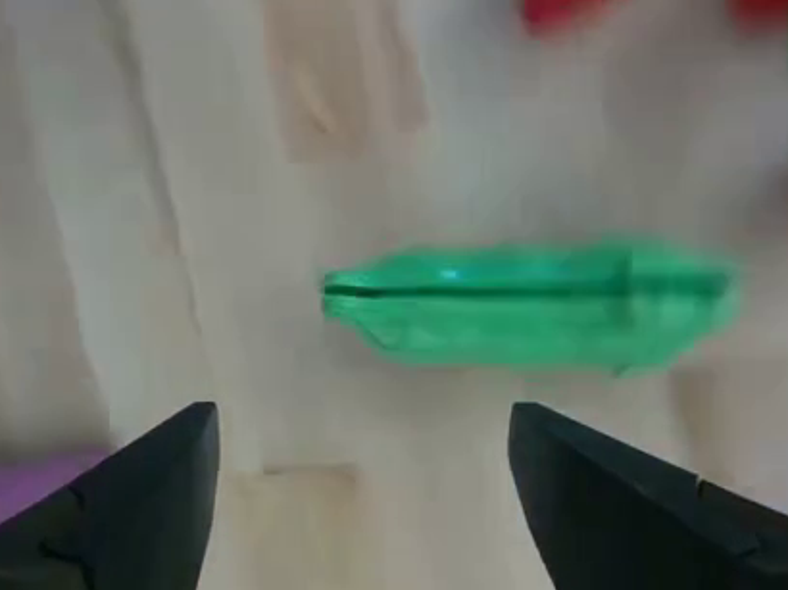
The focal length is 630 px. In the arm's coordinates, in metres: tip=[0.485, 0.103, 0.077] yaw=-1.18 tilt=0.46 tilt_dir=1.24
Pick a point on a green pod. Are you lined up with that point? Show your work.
Green pod: at (527, 308)
Going straight down, the gripper lands at: (454, 375)
Gap right in the image ≈ 0.020 m
Gap up in the image ≈ 0.021 m
Image right, in the arm's axes = (cos(yaw), sin(yaw)) = (cos(-1.18), sin(-1.18)) = (0.381, -0.925)
Image up, in the arm's axes = (-sin(yaw), cos(yaw)) = (0.925, 0.381)
Move = gap right × image right + gap up × image up = 0.020 × (0.381, -0.925) + 0.021 × (0.925, 0.381) = (0.027, -0.010) m
Goal = tip + move = (0.485, 0.103) + (0.027, -0.010) = (0.512, 0.093) m
Length of the move = √(0.027² + (-0.010)²) = 0.029 m
Lined up (within 0.02 m)? 0.029 ≥ 0.02, so no
